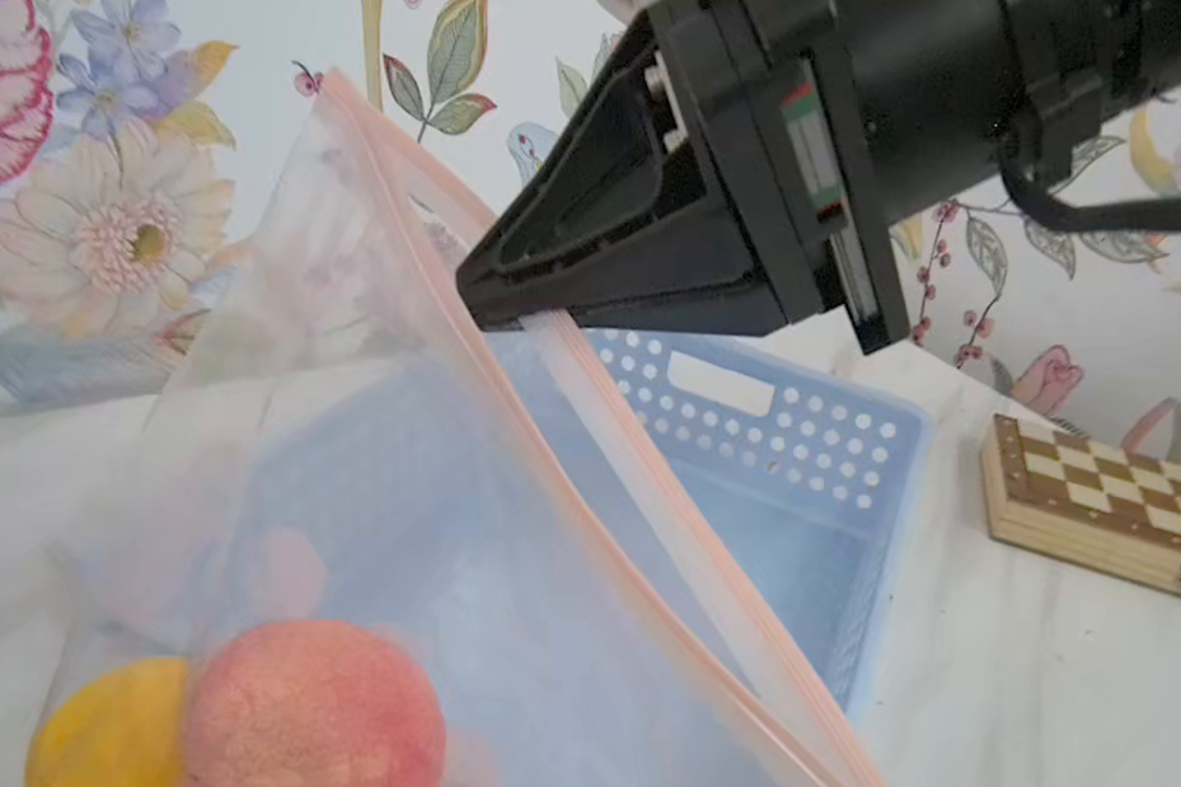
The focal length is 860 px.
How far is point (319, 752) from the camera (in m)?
0.19
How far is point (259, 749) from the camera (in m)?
0.19
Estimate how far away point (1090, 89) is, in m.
0.16
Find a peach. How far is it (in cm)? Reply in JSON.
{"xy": [310, 741], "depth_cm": 19.0}
